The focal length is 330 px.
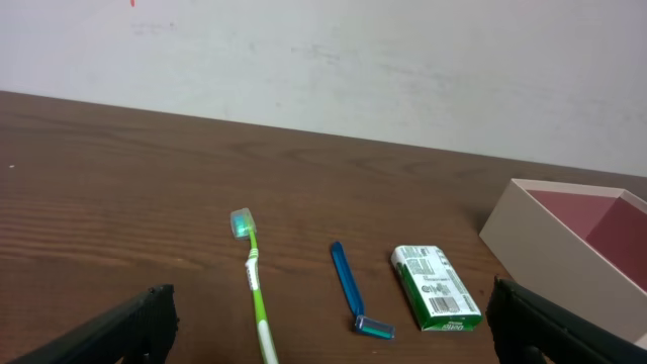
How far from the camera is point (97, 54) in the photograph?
1.649 feet

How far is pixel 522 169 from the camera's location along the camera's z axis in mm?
677

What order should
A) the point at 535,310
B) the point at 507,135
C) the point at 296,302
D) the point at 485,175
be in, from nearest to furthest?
the point at 535,310 < the point at 296,302 < the point at 485,175 < the point at 507,135

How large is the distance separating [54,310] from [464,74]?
64.2cm

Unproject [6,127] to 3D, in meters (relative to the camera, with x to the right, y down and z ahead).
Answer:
(-0.424, -0.073, 0.431)

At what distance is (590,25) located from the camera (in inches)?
22.37

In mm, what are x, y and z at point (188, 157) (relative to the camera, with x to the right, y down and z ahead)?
(-194, -37, 461)

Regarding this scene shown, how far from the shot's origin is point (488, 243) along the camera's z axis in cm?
42.1

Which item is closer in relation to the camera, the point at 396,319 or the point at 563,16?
the point at 396,319

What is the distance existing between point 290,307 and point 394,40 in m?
0.455

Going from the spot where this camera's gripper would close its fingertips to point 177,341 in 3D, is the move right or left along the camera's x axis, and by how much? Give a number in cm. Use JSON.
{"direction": "left", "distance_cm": 10.9}

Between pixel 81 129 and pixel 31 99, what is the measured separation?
138 mm

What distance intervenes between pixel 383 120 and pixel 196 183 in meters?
0.365

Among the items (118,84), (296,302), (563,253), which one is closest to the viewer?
(296,302)

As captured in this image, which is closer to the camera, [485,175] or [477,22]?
[477,22]

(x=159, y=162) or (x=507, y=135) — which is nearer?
(x=159, y=162)

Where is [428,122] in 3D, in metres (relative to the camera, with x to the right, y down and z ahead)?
(0.199, -0.118, 0.639)

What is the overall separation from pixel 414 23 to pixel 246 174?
1.196 feet

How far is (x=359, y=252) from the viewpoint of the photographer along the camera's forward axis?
366 millimetres

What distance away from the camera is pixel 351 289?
309 mm

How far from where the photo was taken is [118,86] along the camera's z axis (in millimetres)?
533

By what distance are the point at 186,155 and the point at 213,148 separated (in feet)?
0.147

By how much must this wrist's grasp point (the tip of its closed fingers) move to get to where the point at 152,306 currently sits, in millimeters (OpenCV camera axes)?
(-43, -2, -13)

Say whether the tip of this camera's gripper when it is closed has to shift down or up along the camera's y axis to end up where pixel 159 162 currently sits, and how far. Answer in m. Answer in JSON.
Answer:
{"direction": "up", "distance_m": 0.061}

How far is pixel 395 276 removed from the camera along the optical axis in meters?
0.345

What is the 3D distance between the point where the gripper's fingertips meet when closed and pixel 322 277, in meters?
0.236

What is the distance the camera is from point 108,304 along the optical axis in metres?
0.254
